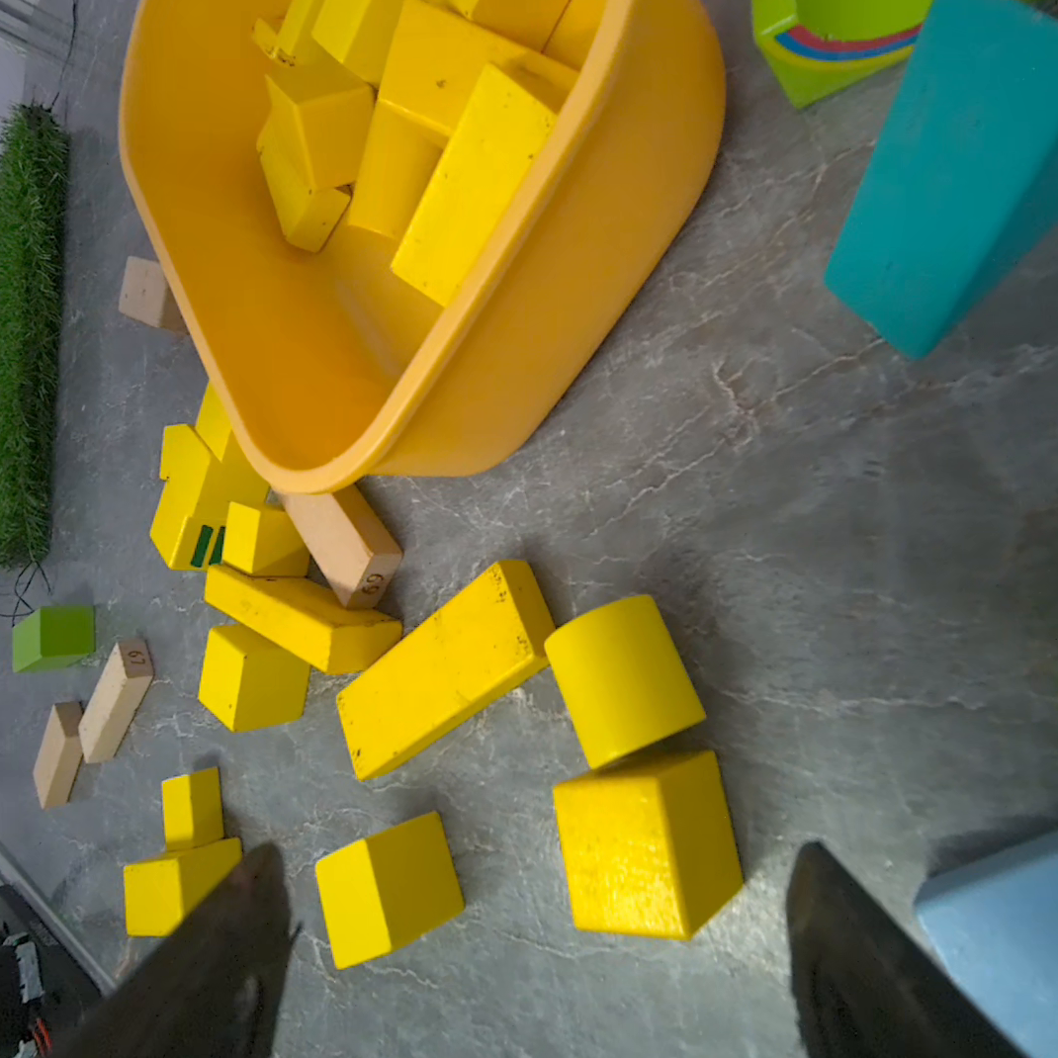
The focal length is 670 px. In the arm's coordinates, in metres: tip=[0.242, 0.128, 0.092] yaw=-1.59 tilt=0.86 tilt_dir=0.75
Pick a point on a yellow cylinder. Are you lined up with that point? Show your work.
Yellow cylinder: at (620, 675)
Where the gripper would land if it went straight down: (749, 771)
Offset right in the image ≈ -0.019 m
Offset up in the image ≈ 0.022 m
Image right, in the arm's axes = (cos(yaw), sin(yaw)) = (cos(-1.59), sin(-1.59)) = (-0.019, -1.000)
Image up, in the arm's axes = (-sin(yaw), cos(yaw)) = (1.000, -0.019)
Move = offset right × image right + offset up × image up = -0.019 × (-0.019, -1.000) + 0.022 × (1.000, -0.019) = (0.022, 0.019) m
New position = tip + move = (0.242, 0.128) + (0.022, 0.019) = (0.264, 0.147) m
Distance to move = √(0.022² + 0.019²) = 0.029 m
Lined up (within 0.02 m)? 0.029 ≥ 0.02, so no
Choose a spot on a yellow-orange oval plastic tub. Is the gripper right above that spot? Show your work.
Yellow-orange oval plastic tub: at (357, 379)
Where the gripper would land if it went straight down: (749, 771)
Offset right in the image ≈ -0.128 m
Offset up in the image ≈ 0.108 m
Image right, in the arm's axes = (cos(yaw), sin(yaw)) = (cos(-1.59), sin(-1.59)) = (-0.019, -1.000)
Image up, in the arm's axes = (-sin(yaw), cos(yaw)) = (1.000, -0.019)
Move = offset right × image right + offset up × image up = -0.128 × (-0.019, -1.000) + 0.108 × (1.000, -0.019) = (0.110, 0.126) m
New position = tip + move = (0.242, 0.128) + (0.110, 0.126) = (0.352, 0.254) m
Distance to move = √(0.110² + 0.126²) = 0.167 m
Lined up (within 0.02 m)? 0.167 ≥ 0.02, so no
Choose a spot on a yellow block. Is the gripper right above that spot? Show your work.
Yellow block: at (469, 655)
Where the gripper would land if it went straight down: (749, 771)
Offset right in the image ≈ -0.077 m
Offset up in the image ≈ 0.022 m
Image right, in the arm's axes = (cos(yaw), sin(yaw)) = (cos(-1.59), sin(-1.59)) = (-0.019, -1.000)
Image up, in the arm's axes = (-sin(yaw), cos(yaw)) = (1.000, -0.019)
Move = offset right × image right + offset up × image up = -0.077 × (-0.019, -1.000) + 0.022 × (1.000, -0.019) = (0.023, 0.077) m
New position = tip + move = (0.242, 0.128) + (0.023, 0.077) = (0.265, 0.205) m
Distance to move = √(0.023² + 0.077²) = 0.080 m
Lined up (within 0.02 m)? 0.080 ≥ 0.02, so no
